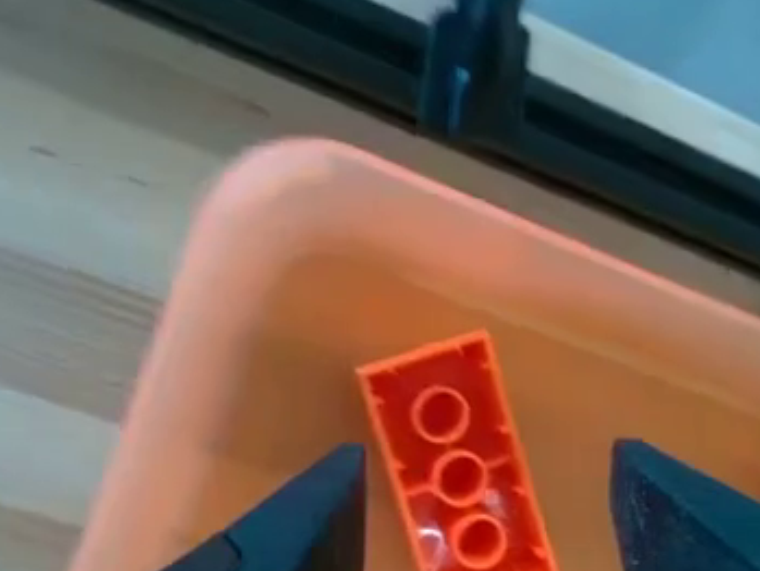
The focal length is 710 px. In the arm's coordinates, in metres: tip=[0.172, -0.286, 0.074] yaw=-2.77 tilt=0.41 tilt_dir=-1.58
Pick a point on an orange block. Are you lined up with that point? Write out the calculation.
Orange block: at (456, 478)
Going straight down, the gripper lands at: (433, 428)
Gap right in the image ≈ 0.007 m
Gap up in the image ≈ -0.012 m
Image right, in the arm's axes = (cos(yaw), sin(yaw)) = (cos(-2.77), sin(-2.77)) = (-0.932, -0.363)
Image up, in the arm's axes = (-sin(yaw), cos(yaw)) = (0.363, -0.932)
Move = gap right * image right + gap up * image up = 0.007 * (-0.932, -0.363) + (-0.012) * (0.363, -0.932) = (-0.011, 0.009) m
New position = tip + move = (0.172, -0.286) + (-0.011, 0.009) = (0.161, -0.277) m
Distance to move = sqrt((-0.011)^2 + 0.009^2) = 0.014 m
Lined up (within 0.02 m)? 0.014 < 0.02, so yes
